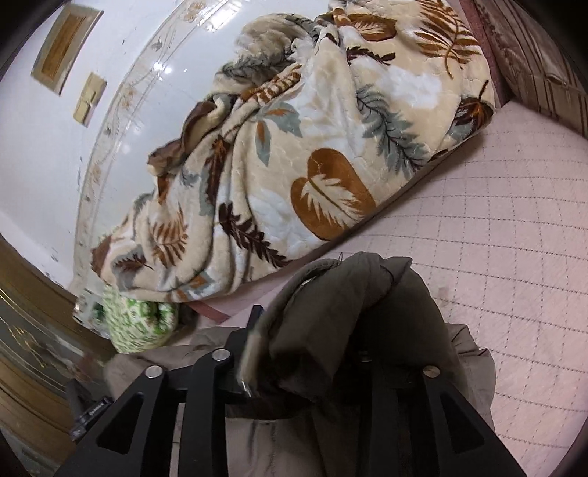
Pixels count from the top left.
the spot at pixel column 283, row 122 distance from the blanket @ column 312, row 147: 6 cm
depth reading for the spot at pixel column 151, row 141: 50 cm
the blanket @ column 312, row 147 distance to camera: 26 cm
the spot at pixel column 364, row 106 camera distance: 21 cm
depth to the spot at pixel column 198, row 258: 38 cm
